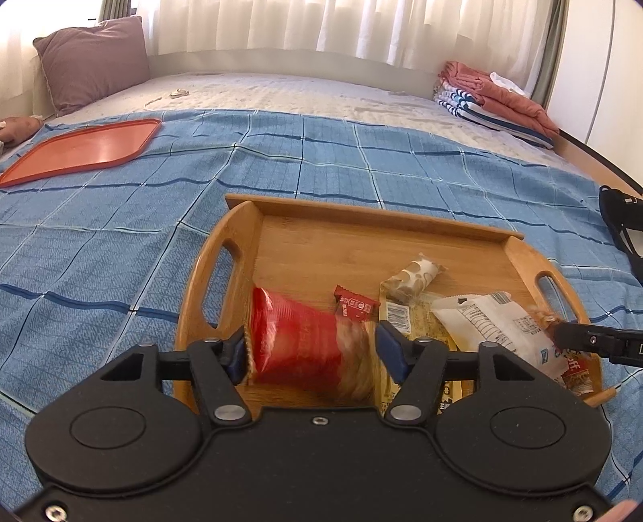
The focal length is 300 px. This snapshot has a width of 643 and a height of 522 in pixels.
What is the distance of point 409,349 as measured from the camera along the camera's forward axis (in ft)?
0.337

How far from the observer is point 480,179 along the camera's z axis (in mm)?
510

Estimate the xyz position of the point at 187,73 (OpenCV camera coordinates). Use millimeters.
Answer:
(-676, -913, 1217)

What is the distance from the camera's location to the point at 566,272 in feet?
1.056

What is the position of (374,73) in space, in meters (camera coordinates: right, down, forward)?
(0.268, -0.888, 1.278)

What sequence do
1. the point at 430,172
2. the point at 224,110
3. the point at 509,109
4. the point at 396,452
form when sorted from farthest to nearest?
the point at 509,109
the point at 224,110
the point at 430,172
the point at 396,452

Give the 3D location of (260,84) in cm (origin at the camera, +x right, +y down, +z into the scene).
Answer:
(-23.4, -65.4, 101.7)

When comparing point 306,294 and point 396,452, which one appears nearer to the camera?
point 396,452

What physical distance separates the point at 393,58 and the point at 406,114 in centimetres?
54.9

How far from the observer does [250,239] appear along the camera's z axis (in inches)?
10.34

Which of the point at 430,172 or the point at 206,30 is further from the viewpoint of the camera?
the point at 206,30

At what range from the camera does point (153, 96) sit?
2.677ft

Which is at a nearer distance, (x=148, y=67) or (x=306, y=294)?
(x=306, y=294)

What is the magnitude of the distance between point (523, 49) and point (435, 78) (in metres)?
0.614

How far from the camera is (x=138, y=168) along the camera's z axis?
376mm

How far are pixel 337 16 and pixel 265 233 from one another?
1.360 meters

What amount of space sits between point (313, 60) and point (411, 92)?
52.5 cm

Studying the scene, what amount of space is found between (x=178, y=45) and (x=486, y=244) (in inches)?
62.88

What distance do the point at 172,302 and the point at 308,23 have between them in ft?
4.721

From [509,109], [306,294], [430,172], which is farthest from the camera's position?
[509,109]

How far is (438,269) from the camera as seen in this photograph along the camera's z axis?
0.266 meters

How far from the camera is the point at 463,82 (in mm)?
1092

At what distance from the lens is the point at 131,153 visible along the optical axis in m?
0.413
